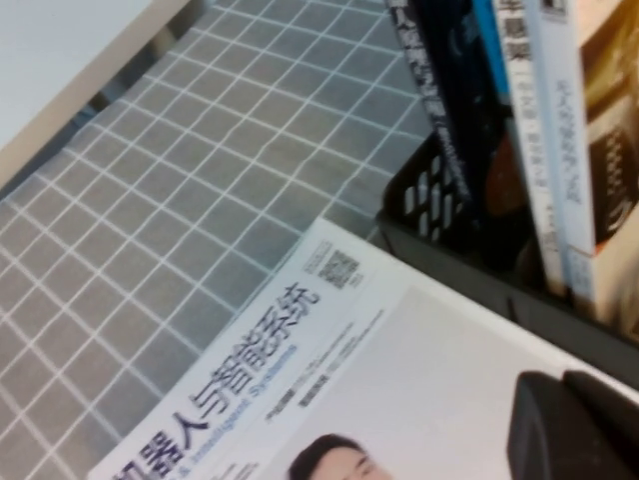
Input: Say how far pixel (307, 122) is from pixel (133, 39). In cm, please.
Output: 35.7
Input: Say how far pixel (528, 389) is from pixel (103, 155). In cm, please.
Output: 57.7
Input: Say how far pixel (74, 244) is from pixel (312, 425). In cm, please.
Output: 32.4
